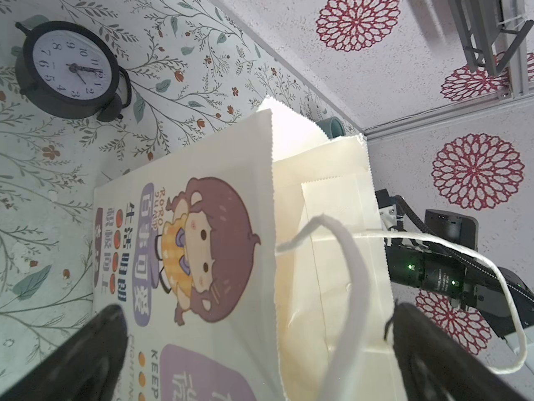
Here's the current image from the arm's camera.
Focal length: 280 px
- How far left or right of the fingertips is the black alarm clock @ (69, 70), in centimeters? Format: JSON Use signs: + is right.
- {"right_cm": -19.9}
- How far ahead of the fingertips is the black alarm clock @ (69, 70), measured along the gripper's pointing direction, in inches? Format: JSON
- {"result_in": 9.5}
